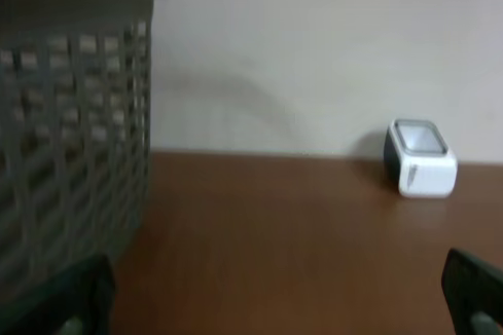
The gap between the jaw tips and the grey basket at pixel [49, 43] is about 19.1 centimetres.
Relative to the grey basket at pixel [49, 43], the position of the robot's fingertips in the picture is lower.
